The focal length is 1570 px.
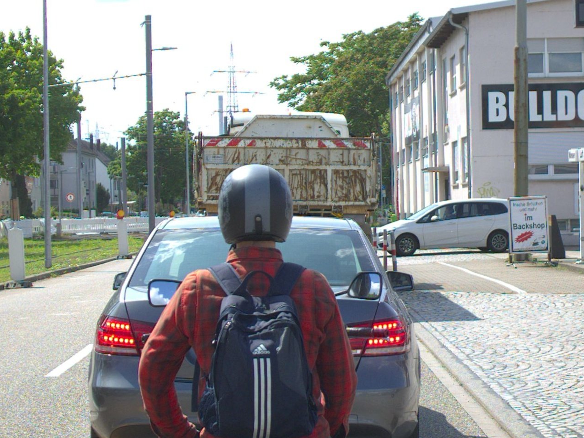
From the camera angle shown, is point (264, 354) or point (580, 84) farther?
point (580, 84)

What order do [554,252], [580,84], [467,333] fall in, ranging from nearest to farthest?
[467,333]
[554,252]
[580,84]

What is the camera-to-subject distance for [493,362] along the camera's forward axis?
1496 cm

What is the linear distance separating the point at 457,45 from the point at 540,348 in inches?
1680

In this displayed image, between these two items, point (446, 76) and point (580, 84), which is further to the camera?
point (446, 76)

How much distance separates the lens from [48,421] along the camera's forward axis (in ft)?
37.1

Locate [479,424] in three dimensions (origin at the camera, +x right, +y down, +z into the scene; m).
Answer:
(1.33, 1.45, 11.13)

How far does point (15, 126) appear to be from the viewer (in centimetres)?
7389

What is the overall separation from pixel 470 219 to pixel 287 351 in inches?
1653

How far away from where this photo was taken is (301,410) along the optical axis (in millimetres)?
4549

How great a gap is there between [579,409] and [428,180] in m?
61.0

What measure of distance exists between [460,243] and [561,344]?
2978cm

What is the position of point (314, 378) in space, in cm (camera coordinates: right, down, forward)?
(7, 47, 469)

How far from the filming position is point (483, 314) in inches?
836

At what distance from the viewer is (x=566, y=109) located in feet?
162

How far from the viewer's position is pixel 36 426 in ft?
36.3

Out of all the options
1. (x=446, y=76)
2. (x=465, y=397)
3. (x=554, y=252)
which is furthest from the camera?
(x=446, y=76)

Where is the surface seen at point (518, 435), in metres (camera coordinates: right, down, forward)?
(1.53, 1.45, 10.59)

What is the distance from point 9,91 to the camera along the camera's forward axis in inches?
2908

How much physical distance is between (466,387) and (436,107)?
5510 cm

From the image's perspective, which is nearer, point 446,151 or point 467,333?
point 467,333

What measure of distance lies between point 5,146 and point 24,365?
59.2m

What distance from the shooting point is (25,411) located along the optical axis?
38.7ft
